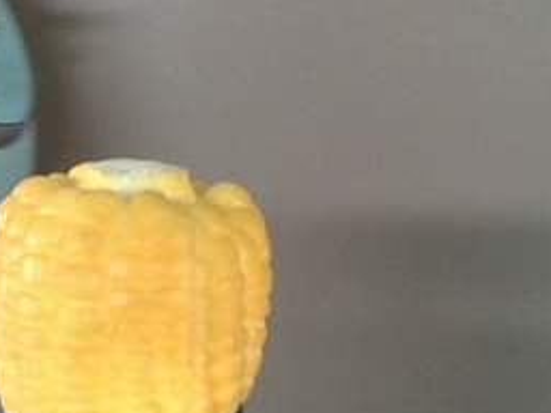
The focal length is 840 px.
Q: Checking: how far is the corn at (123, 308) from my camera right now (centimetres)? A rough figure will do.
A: about 13 cm
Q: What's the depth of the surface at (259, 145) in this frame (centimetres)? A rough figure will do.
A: about 41 cm
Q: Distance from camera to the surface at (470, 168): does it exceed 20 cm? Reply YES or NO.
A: YES
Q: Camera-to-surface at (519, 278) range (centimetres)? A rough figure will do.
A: about 43 cm
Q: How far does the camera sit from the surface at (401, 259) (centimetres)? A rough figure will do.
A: about 42 cm
